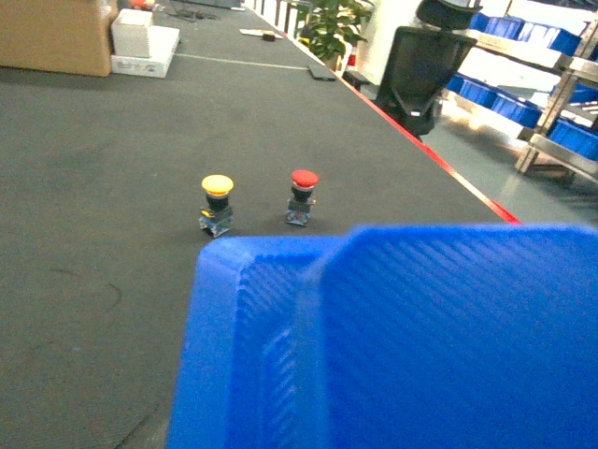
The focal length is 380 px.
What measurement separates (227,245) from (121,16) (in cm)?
129.4

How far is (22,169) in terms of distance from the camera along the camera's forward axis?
0.593 m

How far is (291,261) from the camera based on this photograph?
10.3cm

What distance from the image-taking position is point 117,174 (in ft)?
2.057

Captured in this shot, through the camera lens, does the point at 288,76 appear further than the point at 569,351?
Yes

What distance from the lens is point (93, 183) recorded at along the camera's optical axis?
1.940ft

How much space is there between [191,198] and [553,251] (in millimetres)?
569

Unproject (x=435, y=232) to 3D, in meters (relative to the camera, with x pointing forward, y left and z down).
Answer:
(0.080, -0.027, 0.000)

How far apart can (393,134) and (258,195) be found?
0.533 metres

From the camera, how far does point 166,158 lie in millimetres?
700

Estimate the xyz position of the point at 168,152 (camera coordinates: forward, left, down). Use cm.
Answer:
(71.9, 26.4, -15.5)

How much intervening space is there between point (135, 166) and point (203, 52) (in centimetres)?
97.3

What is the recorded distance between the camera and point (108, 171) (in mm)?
628

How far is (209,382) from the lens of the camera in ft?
0.295

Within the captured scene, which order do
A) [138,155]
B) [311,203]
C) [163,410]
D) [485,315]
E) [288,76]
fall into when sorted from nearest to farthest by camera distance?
[485,315] < [163,410] < [311,203] < [138,155] < [288,76]

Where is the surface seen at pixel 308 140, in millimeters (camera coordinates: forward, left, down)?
(887, -3, -219)

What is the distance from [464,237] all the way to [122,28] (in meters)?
1.193

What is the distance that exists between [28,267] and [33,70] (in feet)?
2.615

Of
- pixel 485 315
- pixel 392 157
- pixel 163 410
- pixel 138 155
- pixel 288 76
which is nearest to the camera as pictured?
pixel 485 315

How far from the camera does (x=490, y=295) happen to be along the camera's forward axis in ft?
0.269

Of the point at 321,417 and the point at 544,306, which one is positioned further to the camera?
the point at 544,306

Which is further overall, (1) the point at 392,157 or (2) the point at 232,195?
(1) the point at 392,157

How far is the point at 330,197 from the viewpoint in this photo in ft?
2.218
